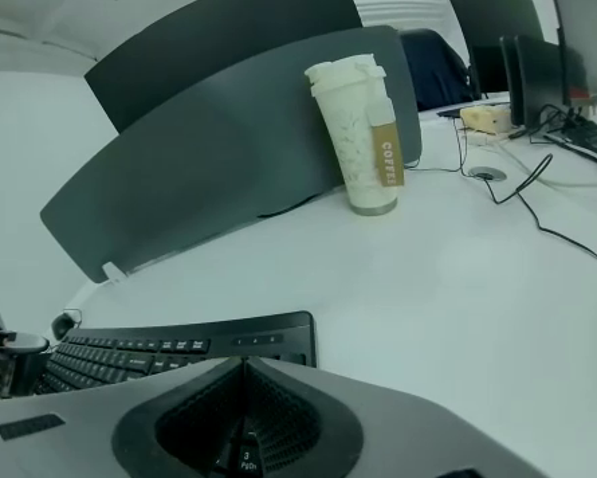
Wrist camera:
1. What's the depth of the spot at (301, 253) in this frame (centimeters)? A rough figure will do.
26 centimeters
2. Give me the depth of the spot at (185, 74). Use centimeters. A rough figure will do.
31 centimeters
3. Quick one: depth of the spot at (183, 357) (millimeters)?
135 millimeters
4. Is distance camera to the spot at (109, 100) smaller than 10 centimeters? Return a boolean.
false
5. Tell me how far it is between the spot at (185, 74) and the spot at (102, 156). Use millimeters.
236 millimeters
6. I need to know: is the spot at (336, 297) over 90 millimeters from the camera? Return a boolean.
true
